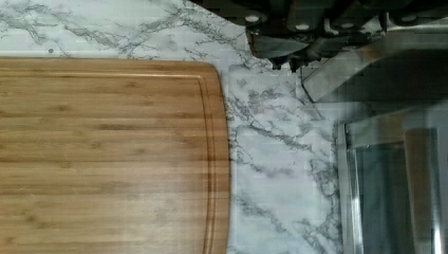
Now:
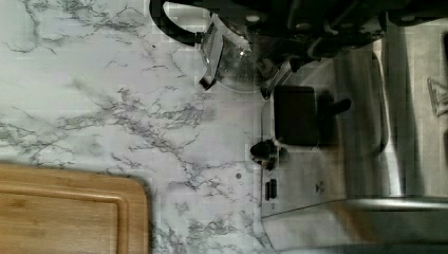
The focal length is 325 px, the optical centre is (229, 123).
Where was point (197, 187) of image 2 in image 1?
[250, 68]
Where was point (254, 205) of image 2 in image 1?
[295, 77]
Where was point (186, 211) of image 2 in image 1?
[245, 84]
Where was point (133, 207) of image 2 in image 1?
[209, 82]
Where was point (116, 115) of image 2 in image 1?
[182, 18]
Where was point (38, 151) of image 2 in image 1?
[132, 50]
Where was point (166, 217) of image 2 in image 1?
[231, 90]
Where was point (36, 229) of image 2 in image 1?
[147, 100]
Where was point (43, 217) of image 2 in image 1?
[150, 92]
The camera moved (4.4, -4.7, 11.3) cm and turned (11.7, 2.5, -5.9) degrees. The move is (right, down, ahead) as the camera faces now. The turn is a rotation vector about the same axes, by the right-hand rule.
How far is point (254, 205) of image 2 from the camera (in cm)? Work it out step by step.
In image 1: (295, 77)
Lens distortion: small
With the camera's turn undone = (295, 77) rotated by (-11.7, -2.5, 5.9) degrees = (281, 150)
Shift in y = 150 - 205 = -55 px
Pixels from centre = 150 - 123 = 27 px
Depth = (focal length × move down - pixels from centre × move ahead) / shift = (325 × (-4.7) - 27 × 11.3) / (-55) = (-1527.5 - 305.1) / (-55) = -1832.6 / (-55) = 33.3 cm
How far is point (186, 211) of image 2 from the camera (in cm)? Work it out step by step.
In image 1: (245, 84)
Lens distortion: small
With the camera's turn undone = (245, 84) rotated by (-11.7, -2.5, 5.9) degrees = (231, 152)
Shift in y = 152 - 211 = -59 px
Pixels from centre = 152 - 123 = 29 px
Depth = (focal length × move down - pixels from centre × move ahead) / shift = (325 × (-4.7) - 29 × 11.3) / (-59) = (-1527.5 - 327.7) / (-59) = -1855.2 / (-59) = 31.4 cm
